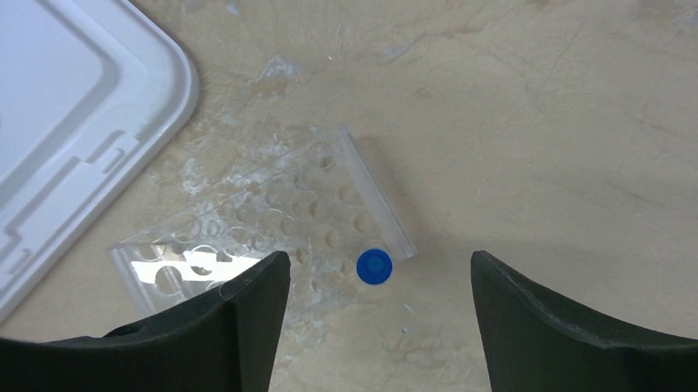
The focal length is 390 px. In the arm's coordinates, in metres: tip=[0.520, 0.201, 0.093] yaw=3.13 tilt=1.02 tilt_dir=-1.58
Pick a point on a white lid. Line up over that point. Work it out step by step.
White lid: at (100, 84)
Where the gripper would land: (380, 261)
Offset right in the image ≈ -0.155 m
Offset up in the image ≈ 0.096 m
Image right, in the arm's axes = (cos(yaw), sin(yaw)) = (cos(3.13), sin(3.13)) = (-1.000, 0.012)
Image up, in the arm's axes = (-sin(yaw), cos(yaw)) = (-0.012, -1.000)
Move = offset right * image right + offset up * image up = -0.155 * (-1.000, 0.012) + 0.096 * (-0.012, -1.000) = (0.154, -0.098) m
Goal = tip + move = (0.520, 0.201) + (0.154, -0.098) = (0.674, 0.103) m
Length of the move = sqrt(0.154^2 + (-0.098)^2) = 0.183 m
Lined up before moving (within 0.02 m)? 0.183 >= 0.02, so no
